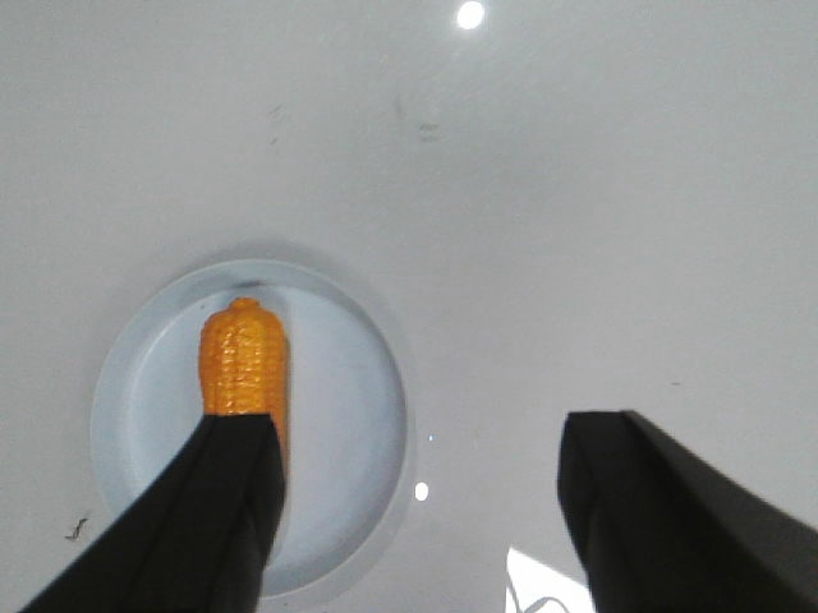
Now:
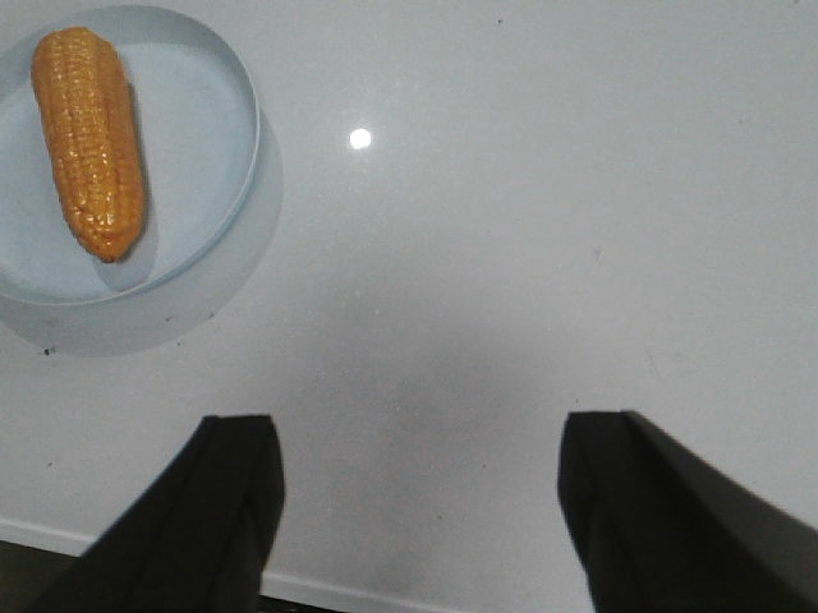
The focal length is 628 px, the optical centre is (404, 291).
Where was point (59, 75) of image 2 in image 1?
[228, 383]
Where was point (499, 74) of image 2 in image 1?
hidden
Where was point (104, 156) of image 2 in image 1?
hidden
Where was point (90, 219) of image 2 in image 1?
hidden
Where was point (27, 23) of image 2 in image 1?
[189, 220]
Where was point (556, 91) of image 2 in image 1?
hidden
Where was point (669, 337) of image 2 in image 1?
out of view
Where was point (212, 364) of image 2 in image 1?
out of view
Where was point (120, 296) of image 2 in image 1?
hidden
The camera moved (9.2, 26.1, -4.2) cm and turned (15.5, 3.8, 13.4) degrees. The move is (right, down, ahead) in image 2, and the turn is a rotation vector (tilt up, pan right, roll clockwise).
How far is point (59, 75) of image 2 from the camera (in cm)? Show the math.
Same point in image 1: (228, 383)
Lens distortion: small
With the camera's turn undone = (228, 383) rotated by (-15.5, -3.8, -13.4) degrees = (214, 621)
Parallax in y = 621 - 75 = 546 px
Pixels from centre = 621 - 291 = 330 px
Depth = (focal length * move down - pixels from centre * move ahead) / parallax = (628 * 26.1 - 330 * (-4.2)) / 546 = (16390.8 - (-1386)) / 546 = 17776.8 / 546 = 32.6 cm
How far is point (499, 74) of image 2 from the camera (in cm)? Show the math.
Same point in image 1: hidden, so can't triangulate
Depth by eye ~ 35.8 cm
